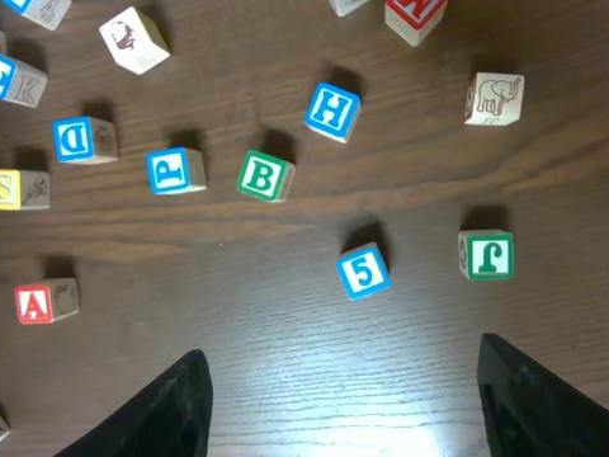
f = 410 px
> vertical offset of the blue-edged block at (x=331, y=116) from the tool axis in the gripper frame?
Move 23 mm up.
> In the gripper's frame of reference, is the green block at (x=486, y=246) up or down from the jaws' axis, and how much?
Shift 55 mm down.
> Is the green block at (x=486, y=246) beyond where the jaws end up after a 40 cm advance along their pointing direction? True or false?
false
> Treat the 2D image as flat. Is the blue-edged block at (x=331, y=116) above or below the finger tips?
The blue-edged block at (x=331, y=116) appears above the finger tips in the 2D image.
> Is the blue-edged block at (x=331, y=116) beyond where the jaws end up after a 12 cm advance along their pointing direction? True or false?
true
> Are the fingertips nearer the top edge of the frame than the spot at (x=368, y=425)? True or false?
True.
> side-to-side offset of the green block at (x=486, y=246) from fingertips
Looks like 102 mm to the right.
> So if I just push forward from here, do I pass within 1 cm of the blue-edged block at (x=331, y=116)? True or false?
false
